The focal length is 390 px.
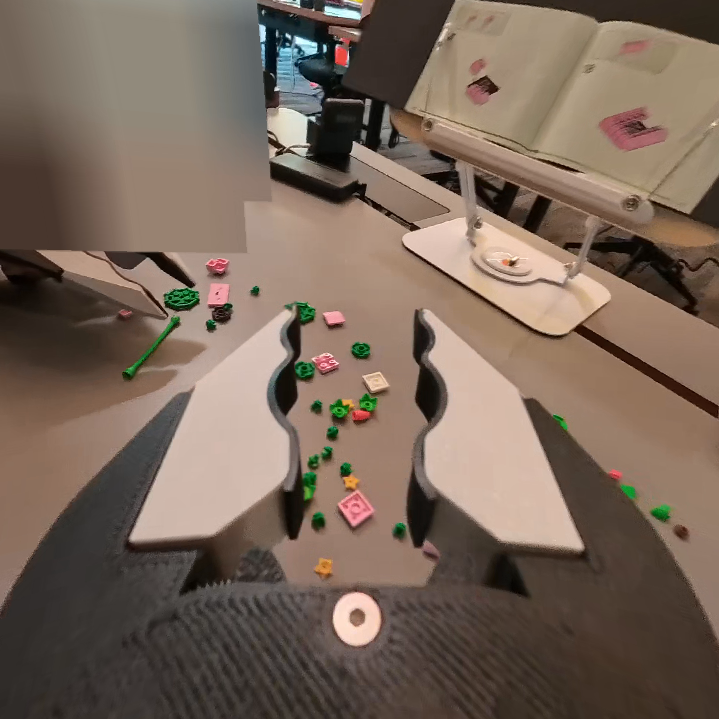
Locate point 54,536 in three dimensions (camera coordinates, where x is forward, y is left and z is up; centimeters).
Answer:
(6.4, 4.9, -2.8)

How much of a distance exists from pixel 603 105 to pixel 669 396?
25.5 cm

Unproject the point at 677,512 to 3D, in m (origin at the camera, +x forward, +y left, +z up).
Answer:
(0.272, -0.216, -0.103)

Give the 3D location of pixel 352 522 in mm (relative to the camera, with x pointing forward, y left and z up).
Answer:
(226, 4, -92)

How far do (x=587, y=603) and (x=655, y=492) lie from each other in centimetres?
29.2

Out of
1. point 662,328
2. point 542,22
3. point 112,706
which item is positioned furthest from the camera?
point 662,328

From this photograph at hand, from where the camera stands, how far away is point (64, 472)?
22.6 centimetres

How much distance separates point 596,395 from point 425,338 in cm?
29.2

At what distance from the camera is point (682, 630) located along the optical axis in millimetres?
54

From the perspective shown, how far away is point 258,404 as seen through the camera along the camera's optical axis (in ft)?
0.29

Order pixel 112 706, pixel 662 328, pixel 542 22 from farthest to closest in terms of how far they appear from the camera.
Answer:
1. pixel 662 328
2. pixel 542 22
3. pixel 112 706

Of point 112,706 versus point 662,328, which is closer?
point 112,706

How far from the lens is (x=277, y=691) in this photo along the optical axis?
1.78 inches

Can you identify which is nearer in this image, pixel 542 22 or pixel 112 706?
pixel 112 706

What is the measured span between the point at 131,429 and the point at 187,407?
197mm

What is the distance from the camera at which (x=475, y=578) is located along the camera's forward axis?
0.203 ft

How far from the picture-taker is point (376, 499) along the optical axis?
0.24m

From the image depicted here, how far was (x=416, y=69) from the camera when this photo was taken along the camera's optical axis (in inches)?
14.95

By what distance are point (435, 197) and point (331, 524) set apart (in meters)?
0.54

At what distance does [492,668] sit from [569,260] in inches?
22.80

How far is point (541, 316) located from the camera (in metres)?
0.41

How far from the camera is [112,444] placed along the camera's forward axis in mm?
243
